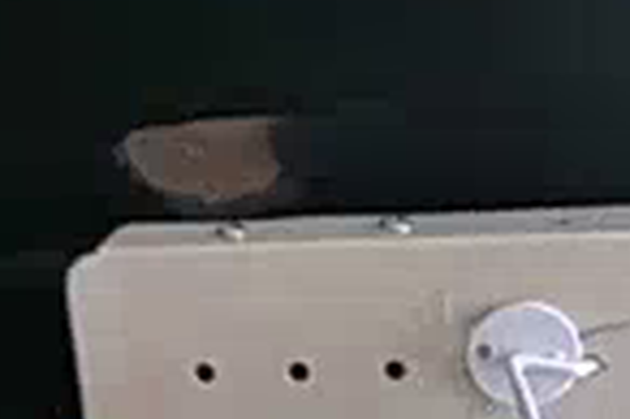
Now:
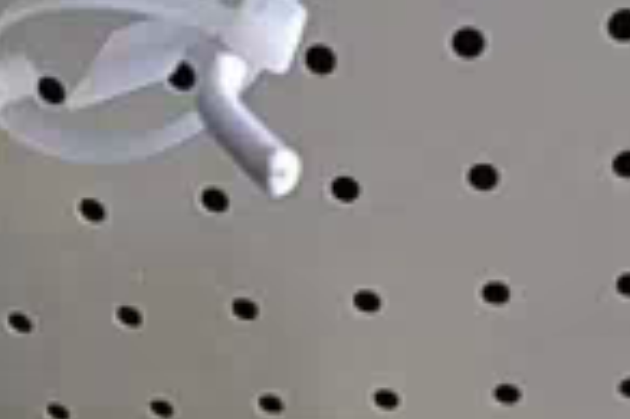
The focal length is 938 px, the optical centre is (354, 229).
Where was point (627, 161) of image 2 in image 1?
out of view
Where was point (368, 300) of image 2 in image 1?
out of view
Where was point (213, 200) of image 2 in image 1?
out of view
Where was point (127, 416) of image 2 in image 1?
out of view
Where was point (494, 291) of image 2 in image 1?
out of view
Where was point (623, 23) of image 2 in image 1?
out of view
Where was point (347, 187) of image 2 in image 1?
out of view
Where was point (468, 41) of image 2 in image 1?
out of view
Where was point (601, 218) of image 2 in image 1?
out of view
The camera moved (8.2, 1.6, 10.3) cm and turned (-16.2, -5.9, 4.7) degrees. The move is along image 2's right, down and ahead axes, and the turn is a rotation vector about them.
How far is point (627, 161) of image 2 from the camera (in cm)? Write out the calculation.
In image 1: out of view, so can't triangulate
Depth ≈ 18.9 cm
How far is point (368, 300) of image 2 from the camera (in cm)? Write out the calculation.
In image 1: out of view, so can't triangulate
Depth ≈ 21.3 cm
